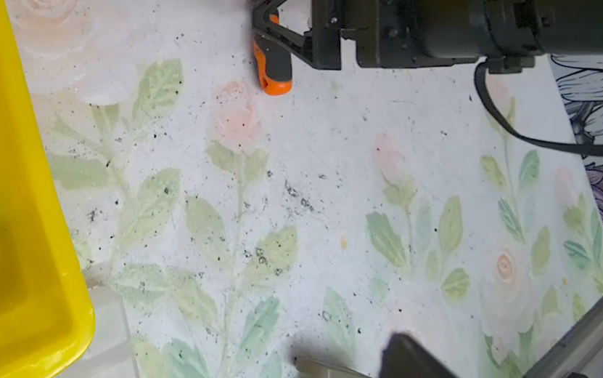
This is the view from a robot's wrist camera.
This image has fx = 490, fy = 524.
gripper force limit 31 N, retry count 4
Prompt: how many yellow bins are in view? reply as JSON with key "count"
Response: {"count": 1}

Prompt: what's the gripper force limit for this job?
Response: 31 N

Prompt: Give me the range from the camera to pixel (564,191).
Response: 64.1 cm

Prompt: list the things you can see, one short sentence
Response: There's a yellow bin, a white edge beside it, an orange and black object, a black mechanical arm with a cable, a grey bar and a floral surface.

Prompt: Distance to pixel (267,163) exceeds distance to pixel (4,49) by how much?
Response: 19.3 cm

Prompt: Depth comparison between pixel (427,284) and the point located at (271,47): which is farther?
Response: pixel (427,284)

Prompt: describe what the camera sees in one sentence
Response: A black mechanical arm or gripper reaches over a pale surface with a floral print and dark specks, near an orange and black object and a yellow bin.

